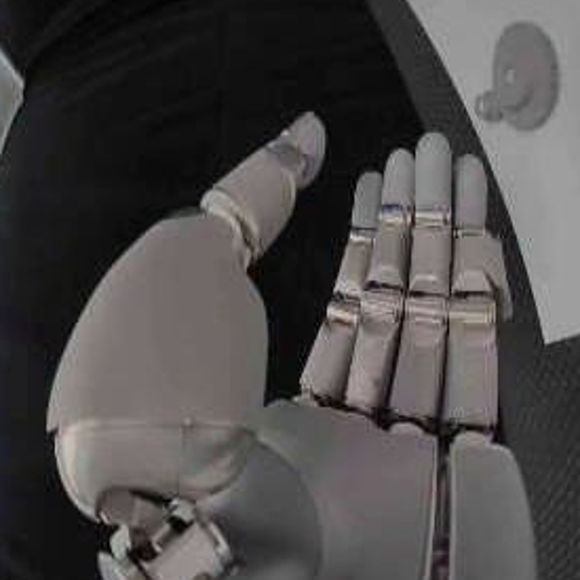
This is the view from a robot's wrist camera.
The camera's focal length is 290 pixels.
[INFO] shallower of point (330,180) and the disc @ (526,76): the disc @ (526,76)
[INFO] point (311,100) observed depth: 77.4 cm
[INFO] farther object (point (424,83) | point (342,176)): point (342,176)
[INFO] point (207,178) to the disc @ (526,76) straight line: 76.0 cm
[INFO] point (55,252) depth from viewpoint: 79.6 cm
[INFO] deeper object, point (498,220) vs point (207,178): point (207,178)
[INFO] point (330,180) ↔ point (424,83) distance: 44.6 cm
